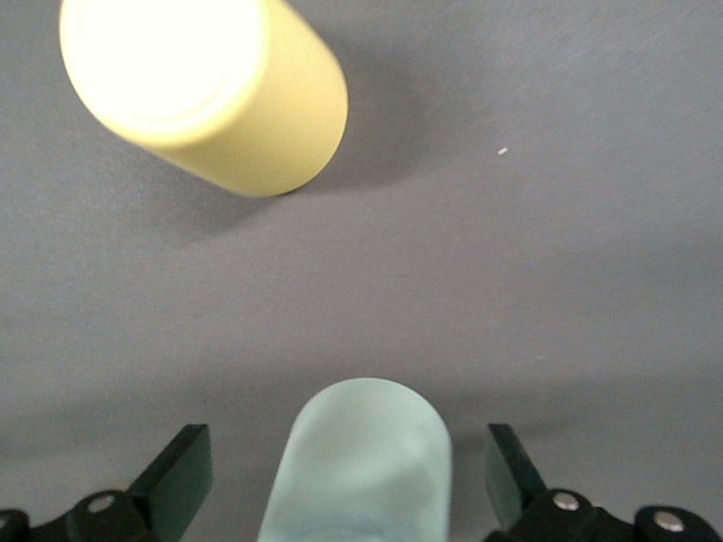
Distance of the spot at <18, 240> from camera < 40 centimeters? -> Yes
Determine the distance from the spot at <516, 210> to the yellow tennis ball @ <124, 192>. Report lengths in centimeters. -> I don't see any yellow tennis ball in this image.
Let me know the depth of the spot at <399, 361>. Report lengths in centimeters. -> About 21 centimeters.
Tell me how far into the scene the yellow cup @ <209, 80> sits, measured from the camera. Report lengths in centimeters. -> The depth is 12 centimeters.
